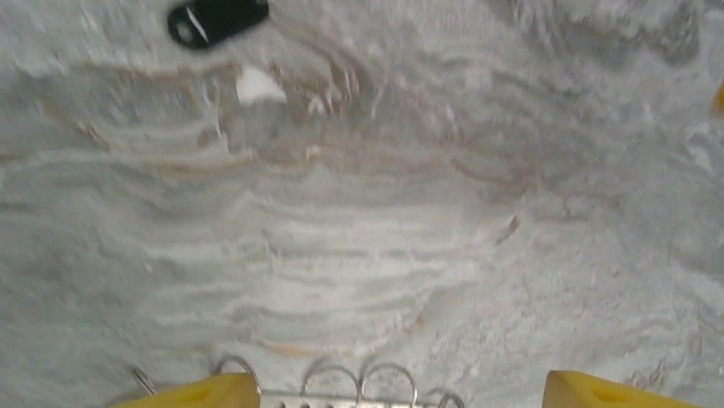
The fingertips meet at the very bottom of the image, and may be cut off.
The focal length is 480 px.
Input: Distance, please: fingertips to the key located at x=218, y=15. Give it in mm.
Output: 182 mm
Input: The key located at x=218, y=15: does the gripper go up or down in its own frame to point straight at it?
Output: up
